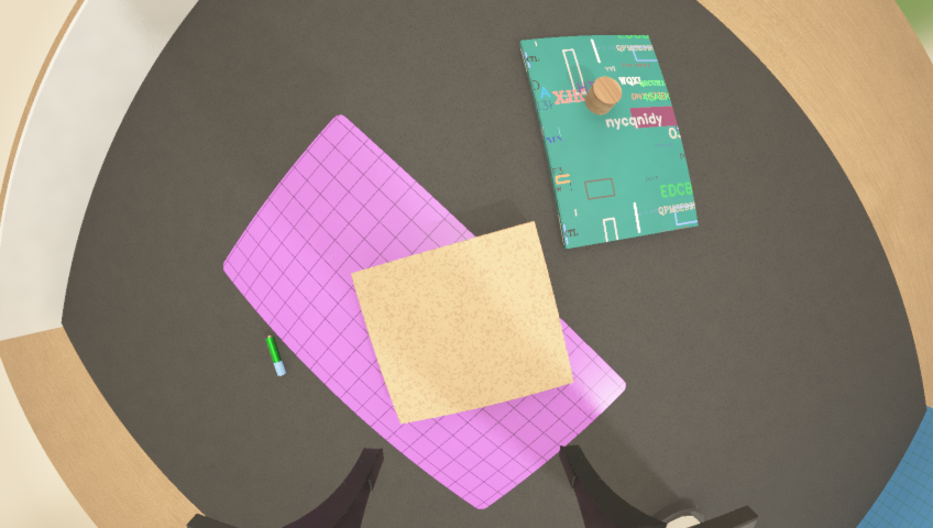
<question>Exercise: find the lateral displacement from the fingertips to the box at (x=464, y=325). I need it in meters.</question>
<answer>0.004m to the left</answer>
<question>what in-plane offset gets the end effector aligned with the cylinder in the wrist cam view
Options: 0.122m to the right / 0.200m down | 0.122m to the left / 0.200m down | 0.122m to the left / 0.200m up | 0.122m to the right / 0.200m up</question>
<answer>0.122m to the right / 0.200m up</answer>
<question>my fingertips and the battery: how far apart?
Options: 0.320m | 0.199m</question>
<answer>0.320m</answer>
<question>Distance from the end of the fingers to the book, please.
Options: 0.144m | 0.307m</question>
<answer>0.307m</answer>
